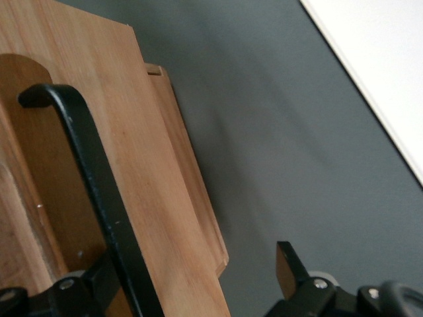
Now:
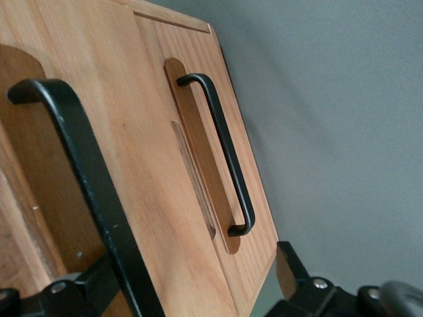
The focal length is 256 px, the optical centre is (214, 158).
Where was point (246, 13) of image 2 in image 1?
[190, 58]
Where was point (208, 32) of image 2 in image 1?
[159, 73]
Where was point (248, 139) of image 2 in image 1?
[197, 164]
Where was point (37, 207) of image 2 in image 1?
moved
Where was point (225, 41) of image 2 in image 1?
[175, 80]
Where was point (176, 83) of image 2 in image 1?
hidden
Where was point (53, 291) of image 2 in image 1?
on the gripper
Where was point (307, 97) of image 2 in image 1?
[242, 129]
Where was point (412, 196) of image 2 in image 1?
[330, 214]
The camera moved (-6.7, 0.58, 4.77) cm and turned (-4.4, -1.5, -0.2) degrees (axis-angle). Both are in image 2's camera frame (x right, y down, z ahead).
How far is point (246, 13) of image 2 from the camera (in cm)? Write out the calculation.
In image 1: (190, 58)
Lens distortion: small
Without the rotation = (190, 58) rotated by (4.4, 1.5, 0.2) degrees = (196, 35)
Parallax in x = 196 - 246 = -50 px
Pixels from centre = 196 - 214 = -18 px
Depth = (focal length * move right - pixels from centre * move ahead) / parallax = (256 * (-6.7) - (-18) * 4.77) / (-50) = (-1715.2 - (-85.86)) / (-50) = -1629.34 / (-50) = 32.6 cm
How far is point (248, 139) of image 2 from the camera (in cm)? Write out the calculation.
In image 1: (197, 164)
Lens distortion: small
Without the rotation = (197, 164) rotated by (4.4, 1.5, 0.2) degrees = (204, 144)
Parallax in x = 204 - 248 = -44 px
Pixels from centre = 204 - 214 = -10 px
Depth = (focal length * move right - pixels from centre * move ahead) / parallax = (256 * (-6.7) - (-10) * 4.77) / (-44) = (-1715.2 - (-47.7)) / (-44) = -1667.5 / (-44) = 37.9 cm
